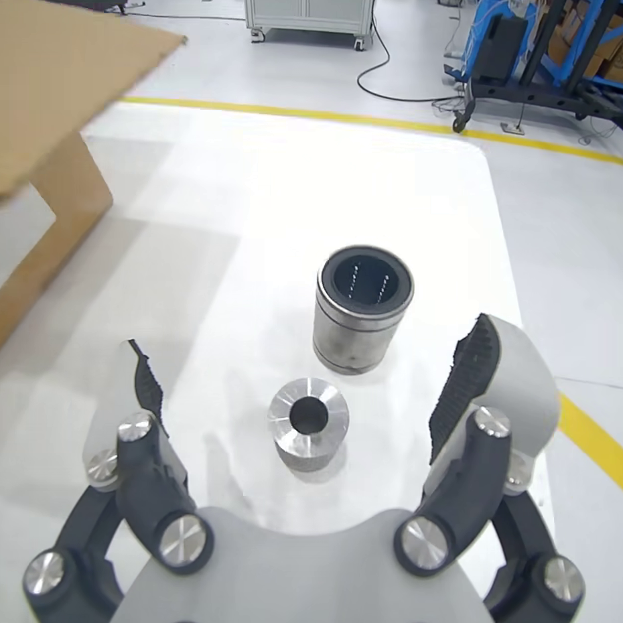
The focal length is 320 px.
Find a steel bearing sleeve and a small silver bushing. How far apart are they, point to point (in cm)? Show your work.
Steel bearing sleeve: at (364, 311), depth: about 15.7 cm
Small silver bushing: at (309, 416), depth: about 15.5 cm
Offset across the image: about 5.7 cm
Depth offset = 15.7 - 15.5 = 0.2 cm
Straight-line distance = sqrt(offset across the image^2 + depth offset^2) = sqrt(5.7^2 + 0.2^2) = 5.7 cm
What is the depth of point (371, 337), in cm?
17.0
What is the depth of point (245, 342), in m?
0.224
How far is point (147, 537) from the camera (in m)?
0.064
